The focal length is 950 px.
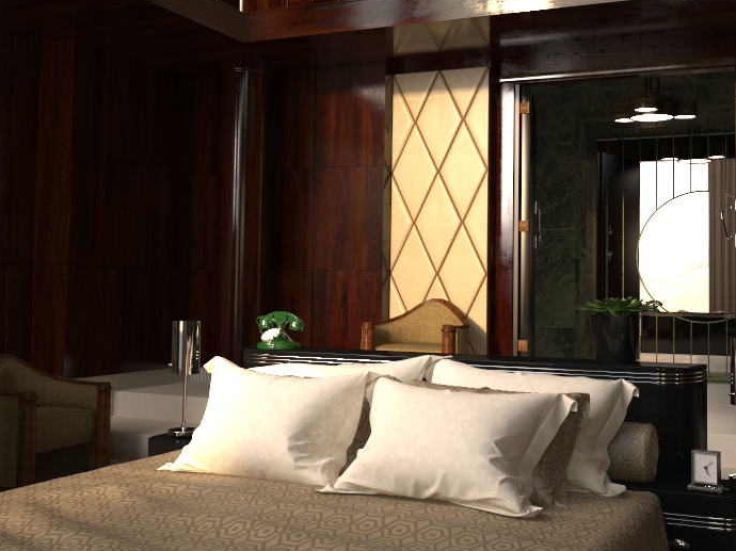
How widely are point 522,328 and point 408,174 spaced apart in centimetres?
111

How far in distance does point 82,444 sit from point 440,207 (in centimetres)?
228

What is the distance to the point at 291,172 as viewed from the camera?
573 centimetres

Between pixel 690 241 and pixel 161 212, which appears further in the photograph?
pixel 690 241

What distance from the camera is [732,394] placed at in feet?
8.20

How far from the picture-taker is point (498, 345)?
5.36 m

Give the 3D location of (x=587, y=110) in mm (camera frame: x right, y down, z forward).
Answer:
(1559, -1176, 6628)

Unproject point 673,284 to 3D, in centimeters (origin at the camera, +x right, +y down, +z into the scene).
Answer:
(218, 6, 666)

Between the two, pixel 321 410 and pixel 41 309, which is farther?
pixel 41 309

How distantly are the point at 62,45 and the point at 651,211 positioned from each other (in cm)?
409

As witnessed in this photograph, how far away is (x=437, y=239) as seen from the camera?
540 centimetres

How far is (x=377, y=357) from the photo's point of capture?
3.09m

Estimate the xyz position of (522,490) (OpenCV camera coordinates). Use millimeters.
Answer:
(349, 487, 2147)

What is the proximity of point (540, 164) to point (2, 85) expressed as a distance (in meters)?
3.63

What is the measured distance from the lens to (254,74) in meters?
5.47

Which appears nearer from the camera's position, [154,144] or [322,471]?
[322,471]

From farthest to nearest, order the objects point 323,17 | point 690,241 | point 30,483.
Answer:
point 690,241
point 323,17
point 30,483

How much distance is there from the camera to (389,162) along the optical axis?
5.52m

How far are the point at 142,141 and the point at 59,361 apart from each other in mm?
1380

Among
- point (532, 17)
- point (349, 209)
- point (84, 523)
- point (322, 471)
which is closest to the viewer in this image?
point (84, 523)

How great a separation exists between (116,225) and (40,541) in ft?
12.3

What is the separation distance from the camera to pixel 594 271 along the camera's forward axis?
6.91m

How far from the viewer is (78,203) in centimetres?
515
